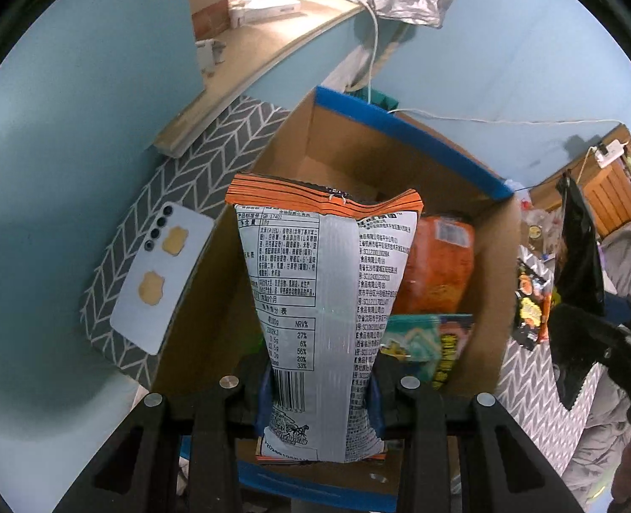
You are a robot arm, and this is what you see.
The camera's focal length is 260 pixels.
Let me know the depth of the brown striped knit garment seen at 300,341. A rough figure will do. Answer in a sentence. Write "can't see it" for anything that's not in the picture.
can't see it

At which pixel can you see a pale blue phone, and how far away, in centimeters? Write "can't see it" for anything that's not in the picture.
160,277, 23 cm

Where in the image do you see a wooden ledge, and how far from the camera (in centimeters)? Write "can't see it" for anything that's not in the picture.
251,71, 29 cm

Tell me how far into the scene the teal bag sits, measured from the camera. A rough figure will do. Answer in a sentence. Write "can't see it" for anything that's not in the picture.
The teal bag appears at a camera distance of 15 cm.

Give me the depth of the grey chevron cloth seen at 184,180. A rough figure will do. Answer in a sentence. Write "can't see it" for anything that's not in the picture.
The camera is separated from the grey chevron cloth seen at 184,180 by 26 cm.

